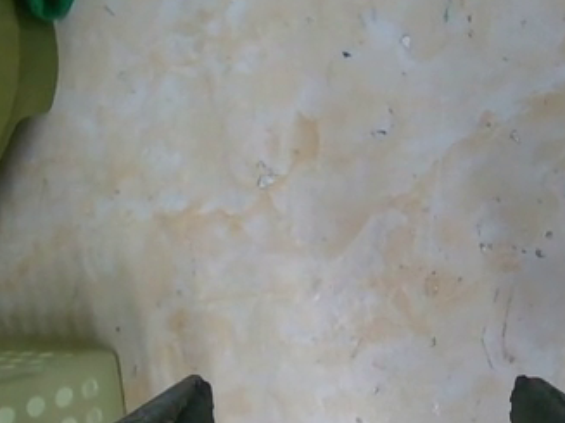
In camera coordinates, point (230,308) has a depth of 0.314 metres.
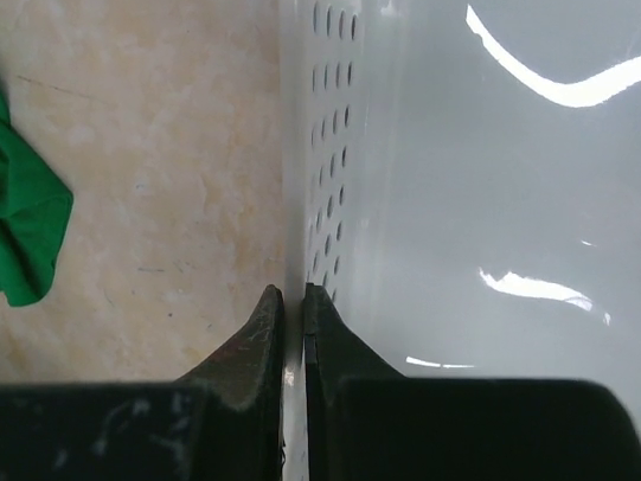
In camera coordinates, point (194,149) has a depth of 0.303 metres.
